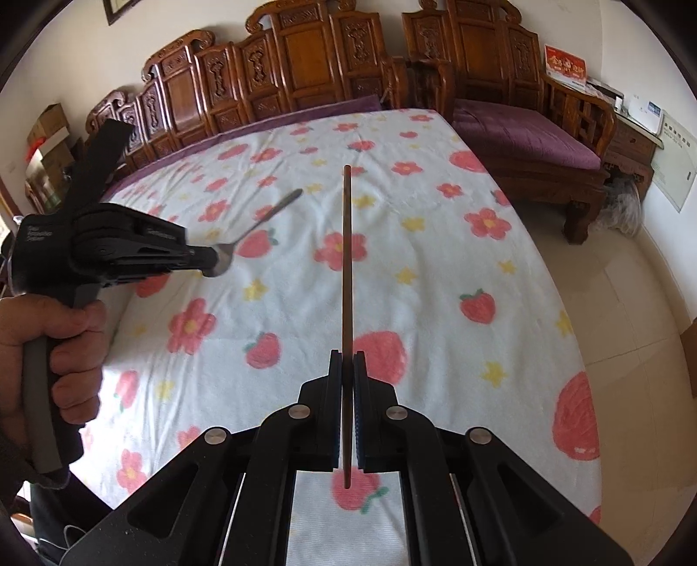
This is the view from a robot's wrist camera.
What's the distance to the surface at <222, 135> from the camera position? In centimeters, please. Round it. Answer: around 103 cm
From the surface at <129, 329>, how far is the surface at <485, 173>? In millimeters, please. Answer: around 546 mm
